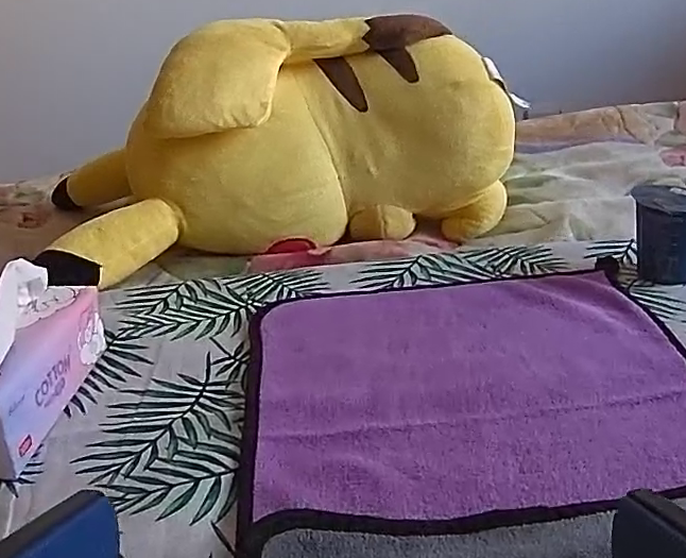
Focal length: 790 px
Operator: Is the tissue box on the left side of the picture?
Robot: Yes, the tissue box is on the left side.
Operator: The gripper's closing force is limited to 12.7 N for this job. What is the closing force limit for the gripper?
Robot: The closing force limit is 12.7 N.
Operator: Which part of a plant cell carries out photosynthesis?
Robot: The chloroplast
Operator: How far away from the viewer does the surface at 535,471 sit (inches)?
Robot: 15.1 inches
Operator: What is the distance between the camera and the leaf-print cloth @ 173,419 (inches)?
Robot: 17.9 inches
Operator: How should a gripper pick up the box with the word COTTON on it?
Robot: Grip it gently by its sides so the thin cardboard isn't crushed.
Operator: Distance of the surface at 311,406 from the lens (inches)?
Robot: 17.8 inches
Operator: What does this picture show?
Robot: A large yellow plush toy lies on its front behind a purple cloth with dark edging, with a box of cotton tissues and a dark container on either side.
